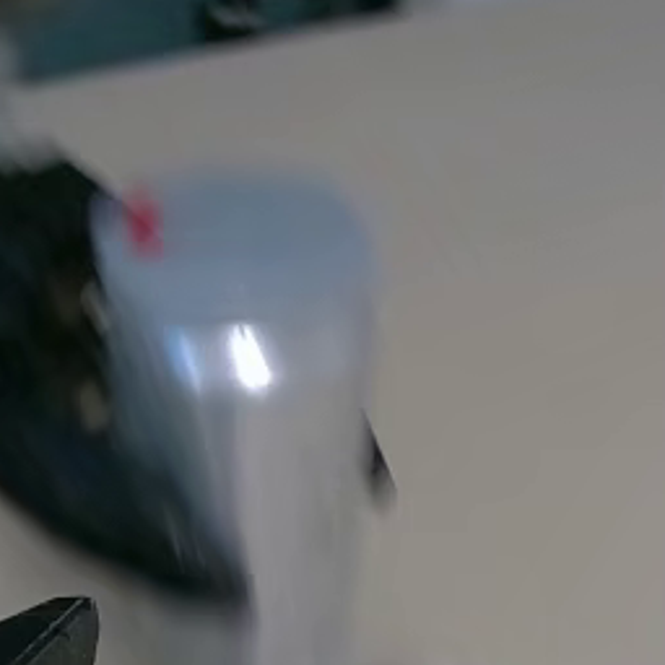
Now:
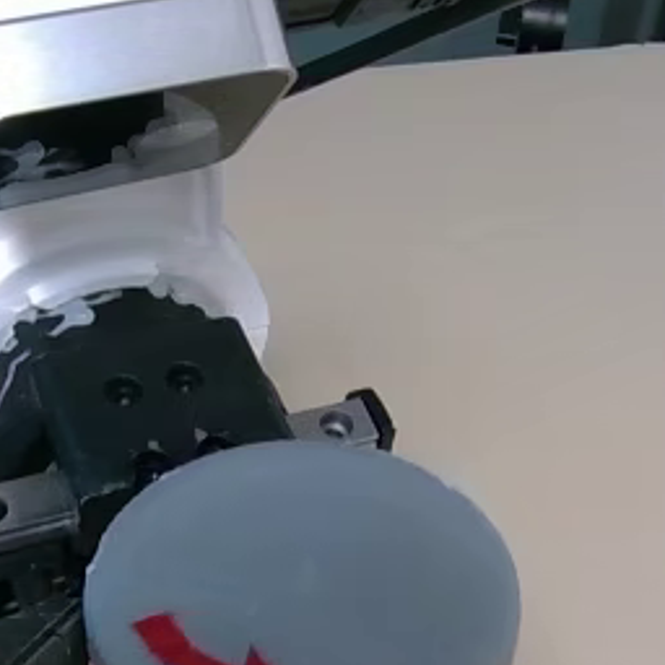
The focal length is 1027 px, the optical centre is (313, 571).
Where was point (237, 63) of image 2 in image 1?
out of view
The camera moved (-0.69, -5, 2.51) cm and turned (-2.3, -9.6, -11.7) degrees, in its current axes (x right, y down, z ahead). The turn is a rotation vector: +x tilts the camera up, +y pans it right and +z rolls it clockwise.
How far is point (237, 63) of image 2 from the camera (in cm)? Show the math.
Same point in image 1: out of view, so can't triangulate
Estimated depth ≈ 13.8 cm
